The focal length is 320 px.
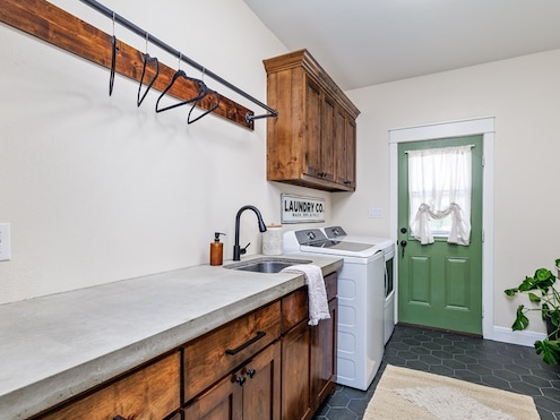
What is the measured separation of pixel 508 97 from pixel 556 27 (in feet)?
2.01

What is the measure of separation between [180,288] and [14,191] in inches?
24.7

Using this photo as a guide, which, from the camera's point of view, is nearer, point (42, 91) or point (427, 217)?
point (42, 91)

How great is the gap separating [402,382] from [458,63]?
9.43ft

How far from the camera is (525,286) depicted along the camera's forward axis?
8.34ft

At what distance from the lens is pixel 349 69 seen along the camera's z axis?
3169mm

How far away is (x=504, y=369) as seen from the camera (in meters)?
2.35

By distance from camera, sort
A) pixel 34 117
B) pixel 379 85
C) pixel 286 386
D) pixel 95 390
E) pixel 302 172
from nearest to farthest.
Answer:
pixel 95 390 < pixel 34 117 < pixel 286 386 < pixel 302 172 < pixel 379 85

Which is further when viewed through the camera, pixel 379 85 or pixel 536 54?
pixel 379 85

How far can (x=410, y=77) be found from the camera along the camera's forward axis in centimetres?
332

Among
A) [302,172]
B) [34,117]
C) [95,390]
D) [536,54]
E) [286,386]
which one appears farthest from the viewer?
[536,54]

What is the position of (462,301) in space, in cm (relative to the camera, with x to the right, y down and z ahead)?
(182, 91, 307)

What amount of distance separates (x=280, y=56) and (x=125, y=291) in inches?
78.9

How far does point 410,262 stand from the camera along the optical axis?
10.9 ft

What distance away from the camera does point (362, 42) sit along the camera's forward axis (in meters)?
2.66

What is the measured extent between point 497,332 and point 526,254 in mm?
781

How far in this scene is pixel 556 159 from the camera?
2.74m

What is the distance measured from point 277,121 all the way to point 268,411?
1.89 meters

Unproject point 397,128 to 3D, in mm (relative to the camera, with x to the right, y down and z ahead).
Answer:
(1273, -874, 3381)

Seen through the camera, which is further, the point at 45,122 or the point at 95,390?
the point at 45,122

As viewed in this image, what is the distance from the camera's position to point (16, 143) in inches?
41.7

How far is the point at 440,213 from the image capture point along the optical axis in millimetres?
3140

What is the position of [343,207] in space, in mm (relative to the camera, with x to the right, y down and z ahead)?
(752, -23, 3694)
